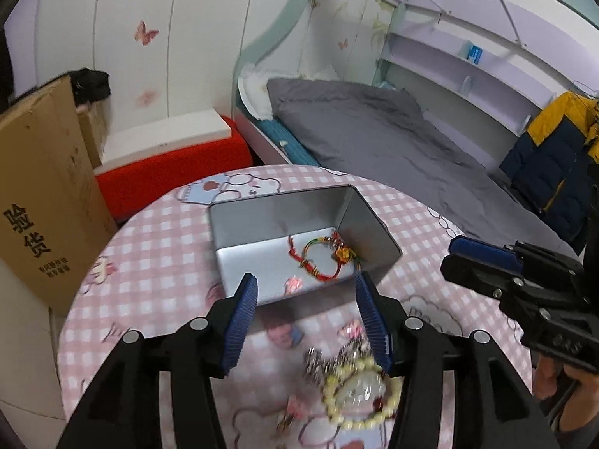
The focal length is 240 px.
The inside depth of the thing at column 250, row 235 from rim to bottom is 6 centimetres.
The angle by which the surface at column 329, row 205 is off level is 87°.
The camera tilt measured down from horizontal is 47°.
